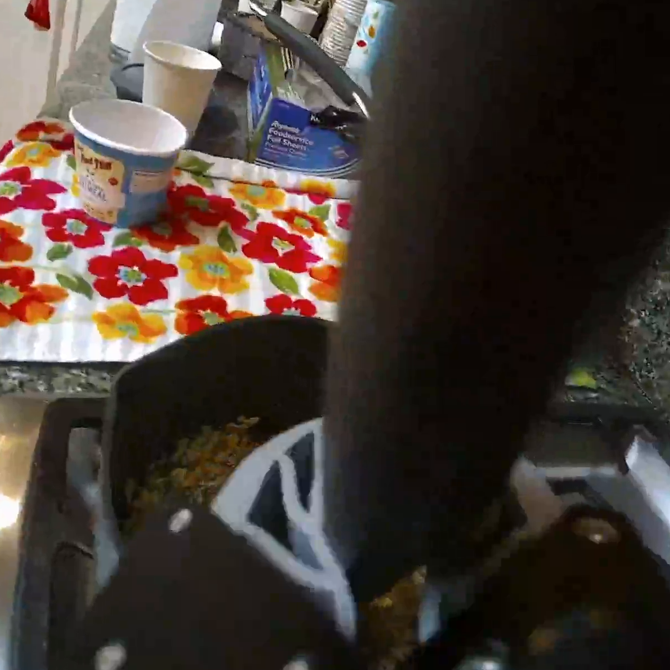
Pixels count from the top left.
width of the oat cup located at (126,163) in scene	87 mm
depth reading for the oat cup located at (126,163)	413 mm
